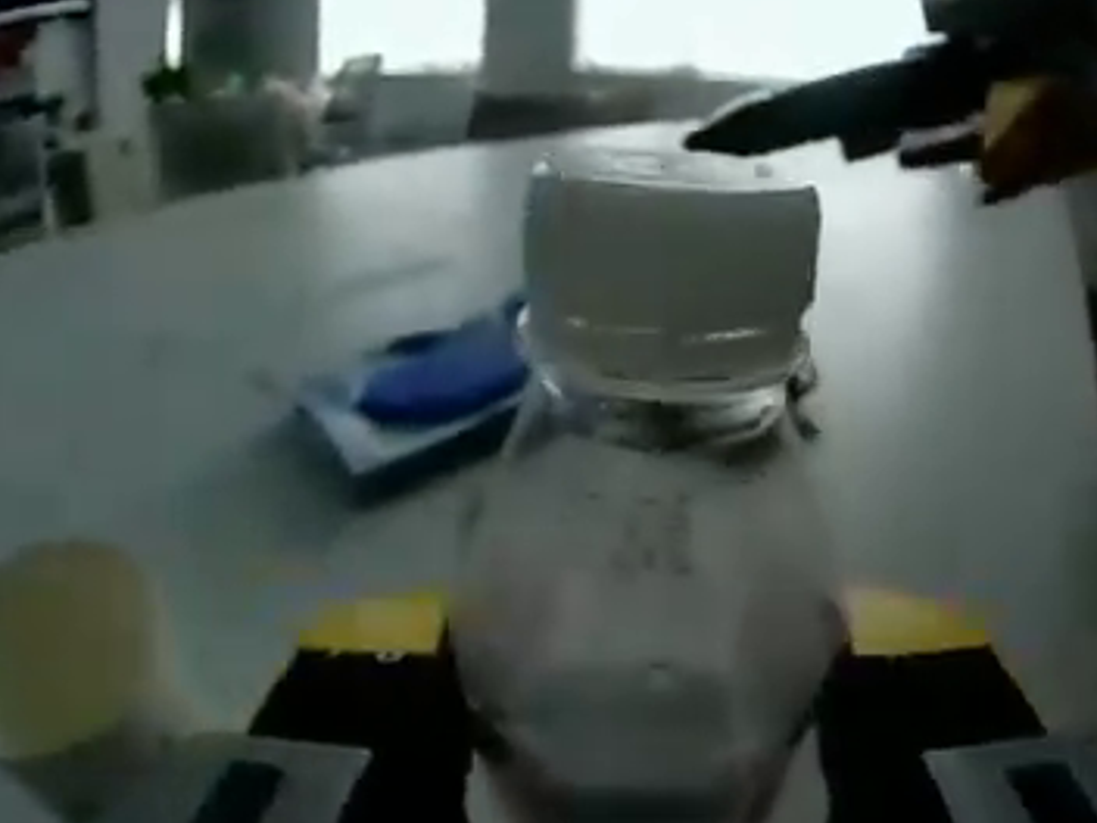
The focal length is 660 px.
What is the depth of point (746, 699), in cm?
7.3
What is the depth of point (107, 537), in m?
0.216
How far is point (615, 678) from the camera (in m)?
0.072
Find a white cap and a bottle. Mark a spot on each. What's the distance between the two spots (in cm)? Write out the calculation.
White cap: pixel (668, 260), depth ~ 7.0 cm
Bottle: pixel (649, 628), depth ~ 7.3 cm
Gap in the image plane ~ 4.3 cm
Depth gap = 7.3 - 7.0 = 0.3 cm
Straight-line distance = sqrt(gap in the image plane**2 + depth gap**2) = sqrt(4.3**2 + 0.3**2) = 4.3 cm
